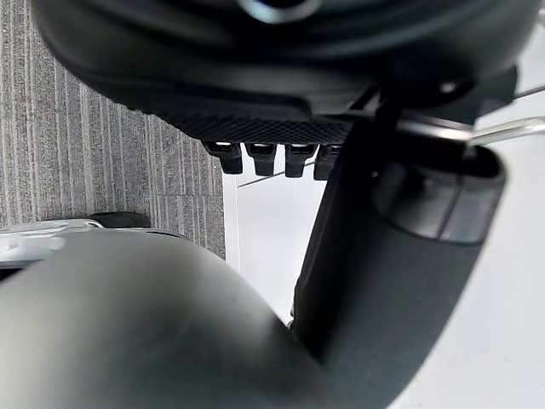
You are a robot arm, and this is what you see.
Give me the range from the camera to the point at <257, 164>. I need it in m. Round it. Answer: Somewhere near 0.17 m.
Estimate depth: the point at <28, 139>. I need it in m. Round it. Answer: About 0.45 m from the camera.
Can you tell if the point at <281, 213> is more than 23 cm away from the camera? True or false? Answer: True
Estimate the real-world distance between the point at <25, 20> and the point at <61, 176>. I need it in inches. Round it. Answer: I get 12 in.
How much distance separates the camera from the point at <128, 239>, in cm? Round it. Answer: 13 cm from the camera.
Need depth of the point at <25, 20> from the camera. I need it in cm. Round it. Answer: Close to 44 cm.
